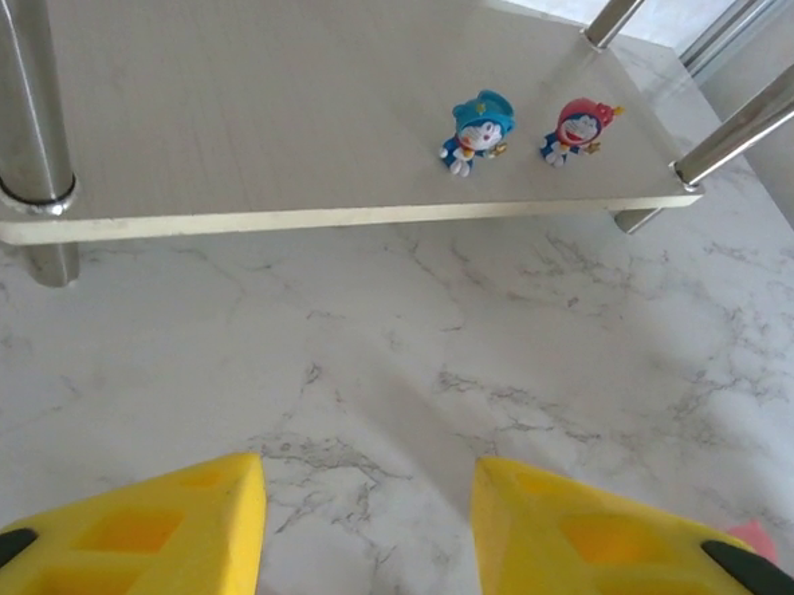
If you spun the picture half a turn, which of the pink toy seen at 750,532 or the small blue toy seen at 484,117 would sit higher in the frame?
The pink toy
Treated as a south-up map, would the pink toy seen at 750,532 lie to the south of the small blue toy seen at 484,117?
No
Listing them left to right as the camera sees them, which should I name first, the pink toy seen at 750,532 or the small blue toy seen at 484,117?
The small blue toy
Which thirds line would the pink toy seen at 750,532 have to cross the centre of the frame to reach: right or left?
Left
